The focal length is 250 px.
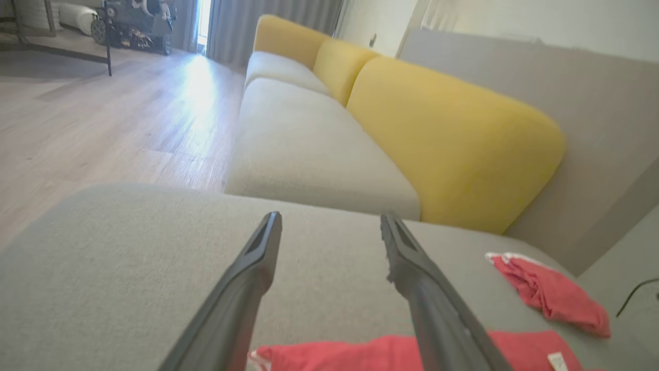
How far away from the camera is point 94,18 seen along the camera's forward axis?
2.129 meters

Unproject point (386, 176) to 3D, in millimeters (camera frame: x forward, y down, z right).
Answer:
(784, -63, 179)

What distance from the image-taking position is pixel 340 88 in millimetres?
1721

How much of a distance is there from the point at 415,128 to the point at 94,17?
9.983 ft

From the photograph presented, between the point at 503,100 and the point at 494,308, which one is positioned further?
the point at 503,100

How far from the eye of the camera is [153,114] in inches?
55.07

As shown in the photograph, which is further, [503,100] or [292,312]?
[503,100]

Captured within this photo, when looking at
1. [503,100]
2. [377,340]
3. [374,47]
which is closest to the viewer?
[377,340]

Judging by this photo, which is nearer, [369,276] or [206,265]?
[206,265]

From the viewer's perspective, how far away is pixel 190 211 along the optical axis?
381mm

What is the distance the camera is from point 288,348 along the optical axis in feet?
0.718

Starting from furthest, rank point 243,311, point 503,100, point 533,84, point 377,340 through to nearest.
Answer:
1. point 533,84
2. point 503,100
3. point 377,340
4. point 243,311

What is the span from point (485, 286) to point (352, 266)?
0.251 m

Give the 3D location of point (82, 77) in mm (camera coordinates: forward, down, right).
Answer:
(1489, -746, -1545)

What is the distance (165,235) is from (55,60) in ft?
7.460

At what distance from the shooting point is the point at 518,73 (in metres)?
0.920

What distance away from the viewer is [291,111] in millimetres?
999

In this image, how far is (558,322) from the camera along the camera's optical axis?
414 mm

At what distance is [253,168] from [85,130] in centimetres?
102.7

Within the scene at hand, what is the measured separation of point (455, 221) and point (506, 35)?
45.80 inches

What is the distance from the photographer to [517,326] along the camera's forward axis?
1.225 feet

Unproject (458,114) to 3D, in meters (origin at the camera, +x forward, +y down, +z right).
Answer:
(0.763, -0.251, 0.395)

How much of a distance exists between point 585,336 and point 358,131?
36.05 inches
